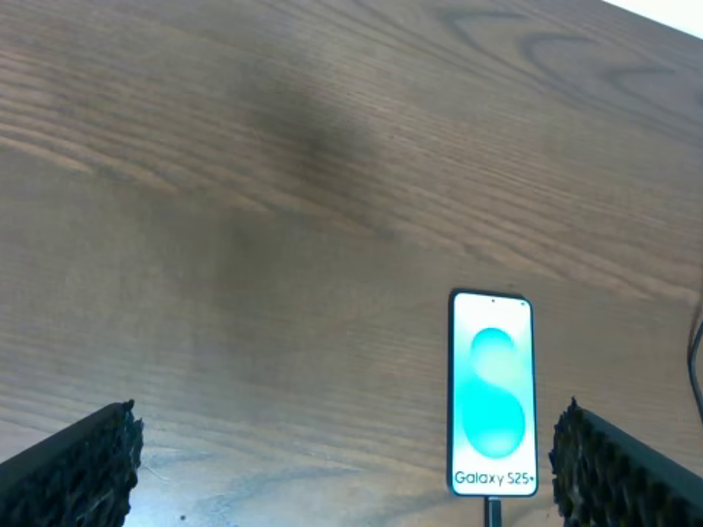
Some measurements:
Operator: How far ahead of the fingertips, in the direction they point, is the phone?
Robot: The fingertips would come level with the phone after a forward move of 0.239 m.
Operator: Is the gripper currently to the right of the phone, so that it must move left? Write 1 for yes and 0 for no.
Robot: 0
